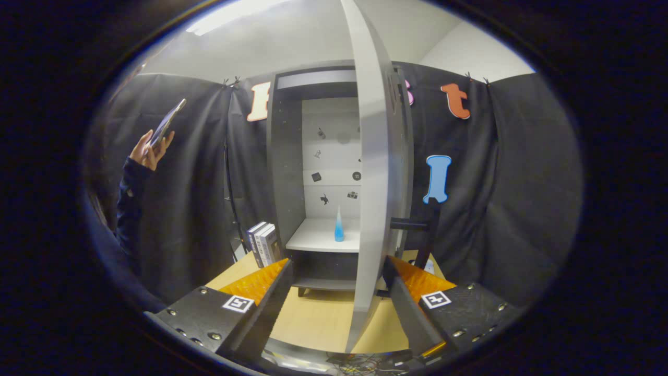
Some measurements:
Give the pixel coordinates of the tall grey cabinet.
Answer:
(x=286, y=172)
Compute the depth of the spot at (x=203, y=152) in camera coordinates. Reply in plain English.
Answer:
I'd say 75.6 cm.
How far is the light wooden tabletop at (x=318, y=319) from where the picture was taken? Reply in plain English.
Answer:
Looks like 46.5 cm.
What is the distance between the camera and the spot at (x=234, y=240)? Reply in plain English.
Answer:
Somewhere near 104.0 cm.
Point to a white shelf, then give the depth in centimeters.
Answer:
(x=312, y=241), 54.3 cm
